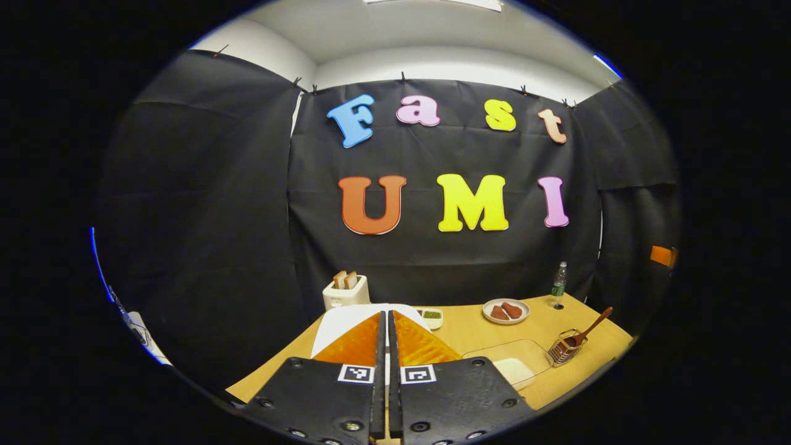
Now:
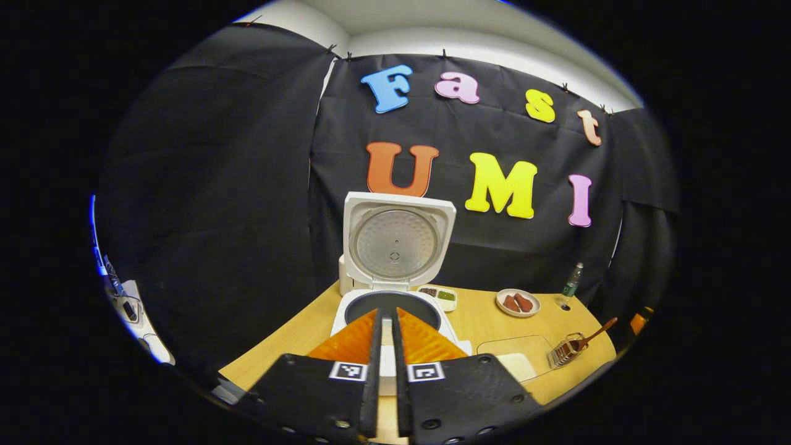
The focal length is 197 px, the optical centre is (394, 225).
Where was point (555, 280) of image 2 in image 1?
[542, 283]
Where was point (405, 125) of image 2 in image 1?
[372, 157]
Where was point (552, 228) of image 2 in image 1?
[530, 234]
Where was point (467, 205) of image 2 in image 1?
[440, 227]
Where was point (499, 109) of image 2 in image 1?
[460, 126]
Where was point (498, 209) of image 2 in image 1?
[471, 226]
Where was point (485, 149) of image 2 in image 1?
[451, 169]
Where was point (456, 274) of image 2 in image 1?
[439, 294]
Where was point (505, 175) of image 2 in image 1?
[474, 192]
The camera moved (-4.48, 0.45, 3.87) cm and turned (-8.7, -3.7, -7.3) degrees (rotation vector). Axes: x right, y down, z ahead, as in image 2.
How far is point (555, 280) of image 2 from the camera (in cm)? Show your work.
Same point in image 1: (542, 283)
Lens distortion: too large to triangulate
Depth ≈ 72.6 cm
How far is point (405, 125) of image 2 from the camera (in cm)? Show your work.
Same point in image 1: (372, 157)
Lens distortion: too large to triangulate
Depth ≈ 76.5 cm
